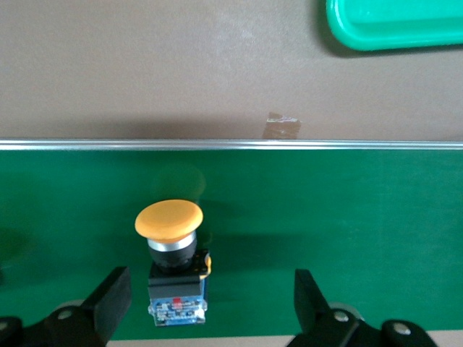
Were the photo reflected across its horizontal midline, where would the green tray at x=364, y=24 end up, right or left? right
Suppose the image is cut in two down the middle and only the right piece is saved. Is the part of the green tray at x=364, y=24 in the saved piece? yes
